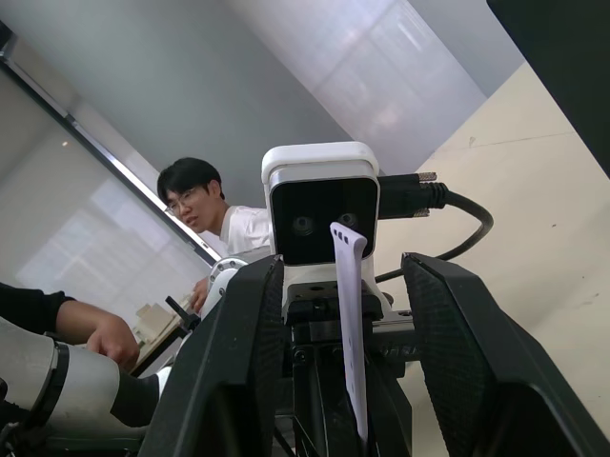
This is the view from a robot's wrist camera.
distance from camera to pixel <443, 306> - 7.4 cm
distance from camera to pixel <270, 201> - 14.1 cm
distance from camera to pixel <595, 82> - 15.8 cm
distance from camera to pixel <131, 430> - 27.2 cm
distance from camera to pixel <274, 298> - 8.3 cm
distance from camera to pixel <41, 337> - 27.5 cm
